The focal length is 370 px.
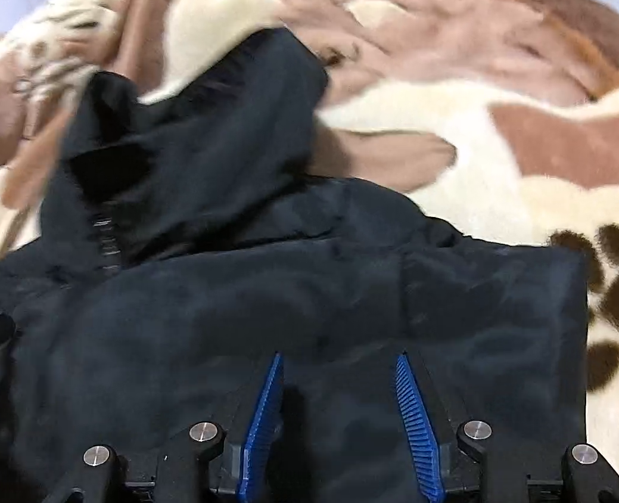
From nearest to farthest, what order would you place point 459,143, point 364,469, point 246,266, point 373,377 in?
1. point 364,469
2. point 373,377
3. point 246,266
4. point 459,143

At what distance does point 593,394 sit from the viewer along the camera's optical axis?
0.142 metres

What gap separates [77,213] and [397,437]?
0.288 m

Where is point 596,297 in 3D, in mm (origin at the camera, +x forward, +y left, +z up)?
(170, -171, -26)

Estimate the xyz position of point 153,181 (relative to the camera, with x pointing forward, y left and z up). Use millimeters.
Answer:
(228, 105, 47)

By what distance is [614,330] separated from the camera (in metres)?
0.154

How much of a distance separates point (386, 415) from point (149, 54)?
556 millimetres

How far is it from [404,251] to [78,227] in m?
0.256

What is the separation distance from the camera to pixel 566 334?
4.56 inches

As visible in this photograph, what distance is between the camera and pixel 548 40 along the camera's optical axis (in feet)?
1.193

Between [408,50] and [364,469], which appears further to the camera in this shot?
[408,50]

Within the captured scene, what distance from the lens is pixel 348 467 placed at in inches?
4.43

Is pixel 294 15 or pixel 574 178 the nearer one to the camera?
pixel 574 178

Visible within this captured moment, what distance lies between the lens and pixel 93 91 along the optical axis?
1.020 ft

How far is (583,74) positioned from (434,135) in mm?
234

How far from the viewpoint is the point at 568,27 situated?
0.365 metres

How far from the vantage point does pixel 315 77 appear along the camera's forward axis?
218 mm

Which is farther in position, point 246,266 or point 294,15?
point 294,15

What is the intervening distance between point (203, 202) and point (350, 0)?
45.6 centimetres

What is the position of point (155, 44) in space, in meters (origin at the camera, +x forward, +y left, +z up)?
(0.449, 0.233, 0.308)

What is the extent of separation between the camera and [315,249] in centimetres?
16.5

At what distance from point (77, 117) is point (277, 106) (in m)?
0.240

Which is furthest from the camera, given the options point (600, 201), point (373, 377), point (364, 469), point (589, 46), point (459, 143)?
point (589, 46)
